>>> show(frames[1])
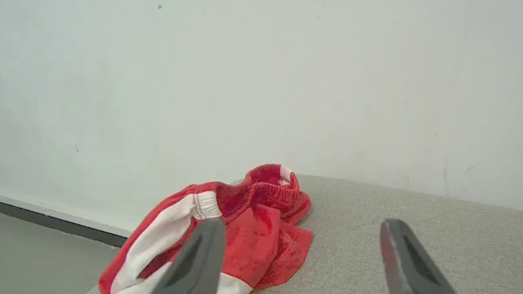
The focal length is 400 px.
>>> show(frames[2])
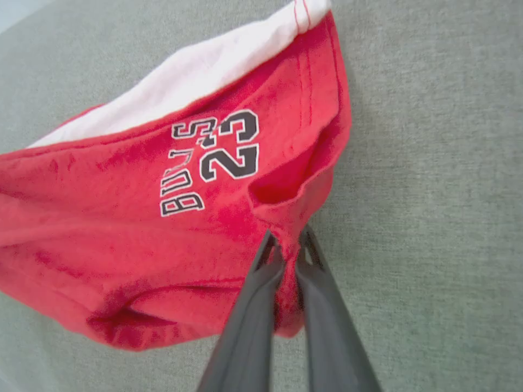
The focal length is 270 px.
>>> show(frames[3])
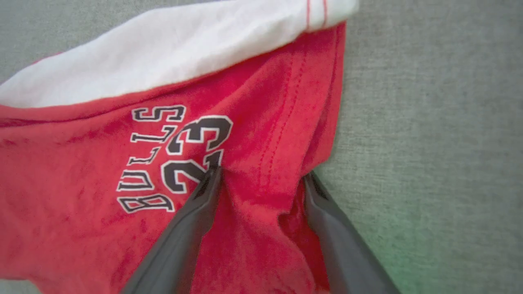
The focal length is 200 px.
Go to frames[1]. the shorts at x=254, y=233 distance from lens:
14.0 inches.
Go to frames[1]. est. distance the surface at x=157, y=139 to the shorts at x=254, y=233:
23.9 inches.
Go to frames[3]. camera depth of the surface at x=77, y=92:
5.3 inches.
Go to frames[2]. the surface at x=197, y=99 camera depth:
6.4 inches.
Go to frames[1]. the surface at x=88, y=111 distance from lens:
39.0 inches.
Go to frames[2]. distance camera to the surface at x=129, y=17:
10.2 inches.
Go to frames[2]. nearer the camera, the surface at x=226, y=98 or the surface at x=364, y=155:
The surface at x=364, y=155.
